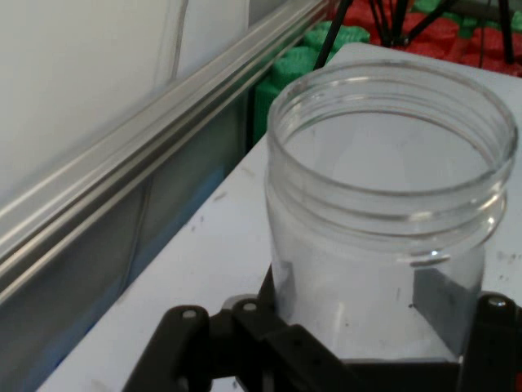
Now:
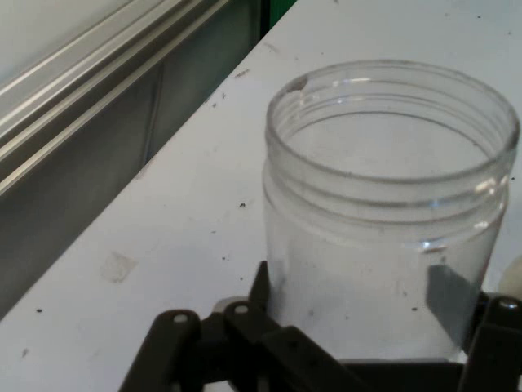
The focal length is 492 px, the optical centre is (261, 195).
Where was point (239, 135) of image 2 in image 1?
[213, 260]
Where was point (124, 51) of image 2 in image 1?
[115, 171]
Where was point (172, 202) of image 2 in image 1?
[148, 329]
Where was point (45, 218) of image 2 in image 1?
[32, 321]
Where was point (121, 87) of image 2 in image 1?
[111, 202]
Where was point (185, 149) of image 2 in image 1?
[163, 274]
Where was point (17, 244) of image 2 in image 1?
[4, 348]
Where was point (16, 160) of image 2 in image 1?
[9, 279]
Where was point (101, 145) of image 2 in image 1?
[90, 248]
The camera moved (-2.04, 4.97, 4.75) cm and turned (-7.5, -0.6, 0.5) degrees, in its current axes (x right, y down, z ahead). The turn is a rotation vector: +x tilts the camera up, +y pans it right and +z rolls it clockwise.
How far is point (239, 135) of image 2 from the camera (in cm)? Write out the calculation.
Match in image 1: (213, 260)
Lens distortion: small
Corrected for the turn = (213, 260) rotated by (7.5, 0.6, -0.5) degrees = (219, 196)
Parallax in y = 196 - 135 = 61 px
Pixels from centre = 196 - 195 = 1 px
Depth = (focal length * move down - pixels from centre * move ahead) / parallax = (492 * 4.97 - 1 * 4.75) / 61 = (2445.24 - 4.75) / 61 = 2440.49 / 61 = 40.0 cm
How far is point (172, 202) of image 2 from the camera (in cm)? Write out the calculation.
Match in image 1: (148, 329)
Lens distortion: small
Corrected for the turn = (148, 329) rotated by (7.5, 0.6, -0.5) degrees = (157, 263)
Parallax in y = 263 - 202 = 61 px
Pixels from centre = 263 - 195 = 68 px
Depth = (focal length * move down - pixels from centre * move ahead) / parallax = (492 * 4.97 - 68 * 4.75) / 61 = (2445.24 - 323) / 61 = 2122.24 / 61 = 34.8 cm
